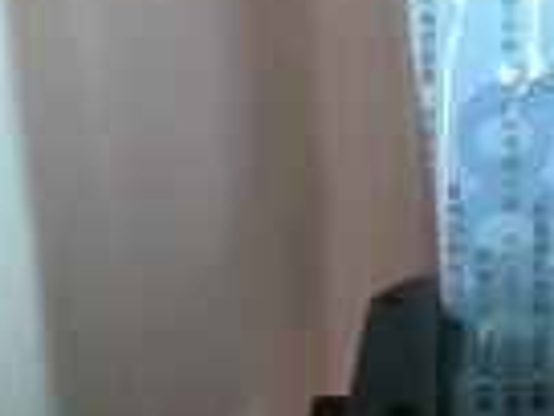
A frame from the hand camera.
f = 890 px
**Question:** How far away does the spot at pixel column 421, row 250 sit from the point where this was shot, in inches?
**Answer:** roughly 7.8 inches

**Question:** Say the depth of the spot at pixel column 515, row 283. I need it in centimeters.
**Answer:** roughly 8.9 centimeters

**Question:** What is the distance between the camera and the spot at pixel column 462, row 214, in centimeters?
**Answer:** roughly 8.9 centimeters

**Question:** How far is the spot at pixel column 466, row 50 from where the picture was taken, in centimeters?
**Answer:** roughly 8.7 centimeters

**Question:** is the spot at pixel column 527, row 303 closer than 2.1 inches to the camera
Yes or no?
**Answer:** no

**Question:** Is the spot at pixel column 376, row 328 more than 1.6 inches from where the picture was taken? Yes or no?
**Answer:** yes

